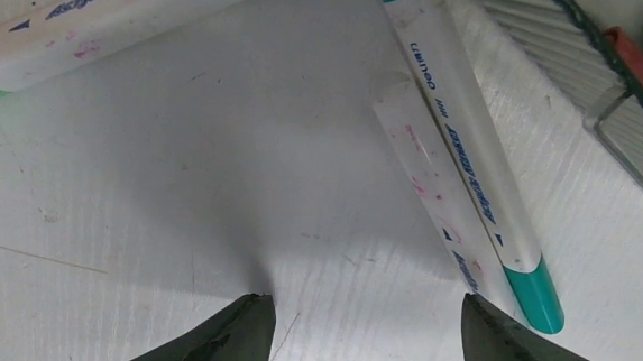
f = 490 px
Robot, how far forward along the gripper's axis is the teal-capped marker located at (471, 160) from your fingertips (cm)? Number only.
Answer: 2
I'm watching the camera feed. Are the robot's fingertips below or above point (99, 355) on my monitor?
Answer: Above.
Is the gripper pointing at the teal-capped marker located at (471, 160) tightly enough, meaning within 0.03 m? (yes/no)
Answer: No.
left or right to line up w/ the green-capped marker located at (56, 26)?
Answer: left
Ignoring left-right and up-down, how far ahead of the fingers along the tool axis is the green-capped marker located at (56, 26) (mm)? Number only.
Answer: 18
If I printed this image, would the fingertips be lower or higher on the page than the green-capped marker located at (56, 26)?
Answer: Lower.
